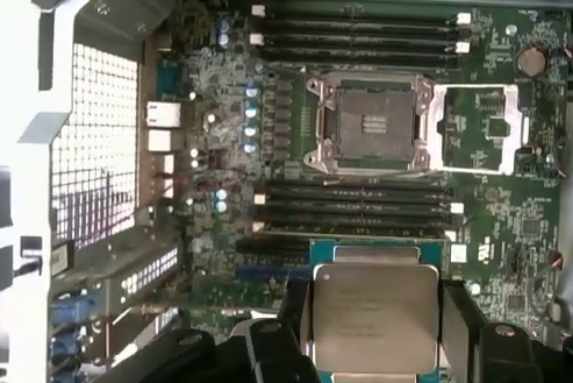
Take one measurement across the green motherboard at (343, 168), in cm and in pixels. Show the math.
Actual span ≈ 28.5 cm
Edges: (177, 167), (558, 171)
Span in pixels = √((558 − 177)² + (171 − 167)²) = 381 px
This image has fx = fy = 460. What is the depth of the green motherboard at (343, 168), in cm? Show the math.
Depth = focal length × actual span ÷ span in pixels = 460 × 28.5 ÷ 381 = 34.4 cm
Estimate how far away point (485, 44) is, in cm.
34.2
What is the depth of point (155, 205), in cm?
33.2
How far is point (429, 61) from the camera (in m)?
0.340
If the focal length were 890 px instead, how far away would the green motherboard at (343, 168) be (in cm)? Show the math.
Depth = focal length × actual span ÷ span in pixels = 890 × 28.5 ÷ 381 = 66.6 cm
